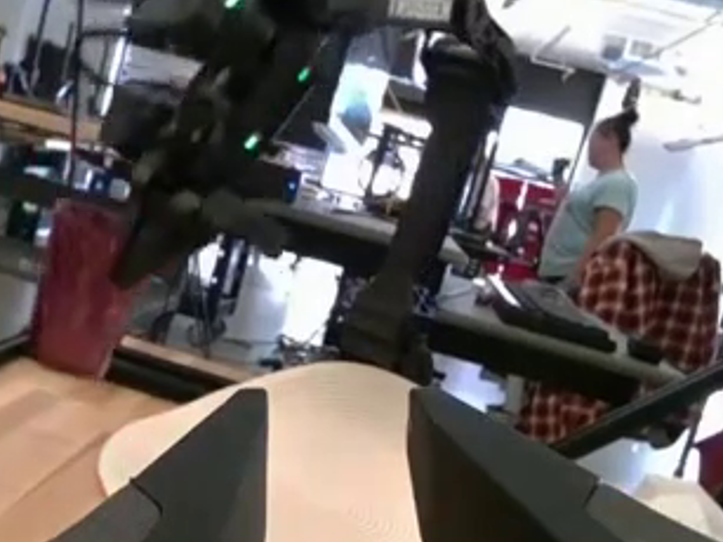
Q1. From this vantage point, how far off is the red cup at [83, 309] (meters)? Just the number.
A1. 0.580

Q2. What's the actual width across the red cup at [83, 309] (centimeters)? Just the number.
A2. 7.1

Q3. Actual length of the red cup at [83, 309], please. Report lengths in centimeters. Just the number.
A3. 13.0

